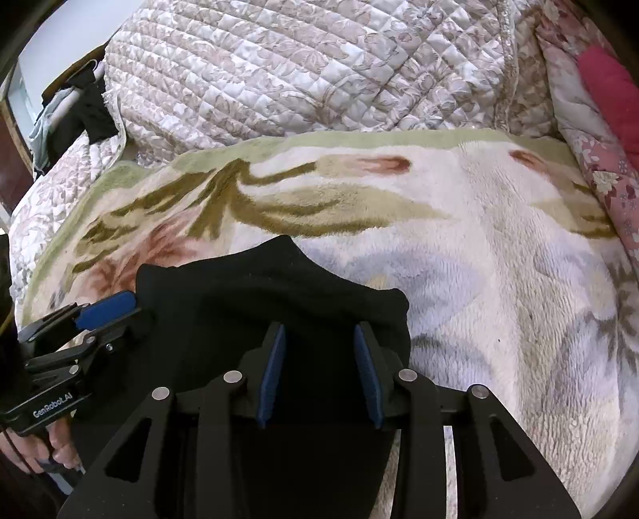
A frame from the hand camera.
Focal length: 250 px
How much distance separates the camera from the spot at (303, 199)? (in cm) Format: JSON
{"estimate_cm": 21.8}
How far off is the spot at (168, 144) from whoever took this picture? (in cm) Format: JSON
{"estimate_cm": 40.0}
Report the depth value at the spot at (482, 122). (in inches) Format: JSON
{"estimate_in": 10.5}
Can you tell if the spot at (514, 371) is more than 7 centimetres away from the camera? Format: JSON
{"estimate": true}
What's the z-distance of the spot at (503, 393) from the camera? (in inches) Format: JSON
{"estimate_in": 3.6}
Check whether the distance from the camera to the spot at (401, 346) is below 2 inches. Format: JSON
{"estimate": false}
